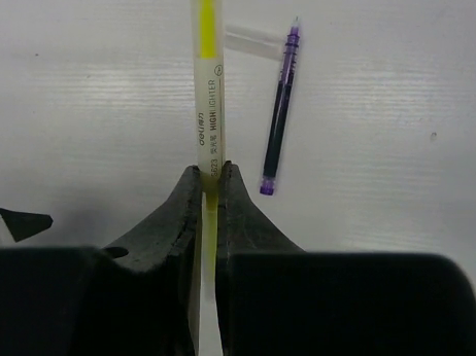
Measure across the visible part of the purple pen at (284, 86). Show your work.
Physical span: about 12.3 cm
Opposite edges: (265, 194), (297, 17)
Span in the image = sqrt((297 - 265)^2 + (194 - 17)^2) = 180 px
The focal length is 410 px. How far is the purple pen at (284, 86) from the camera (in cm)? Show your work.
Distance = focal length * physical span / span in the image = 410 * 12.3 / 180 = 28.0 cm
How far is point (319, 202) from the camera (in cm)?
27.4
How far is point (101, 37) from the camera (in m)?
0.303
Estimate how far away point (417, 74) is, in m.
0.266
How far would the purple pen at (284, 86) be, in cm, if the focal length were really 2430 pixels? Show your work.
Distance = focal length * physical span / span in the image = 2430 * 12.3 / 180 = 166.1 cm
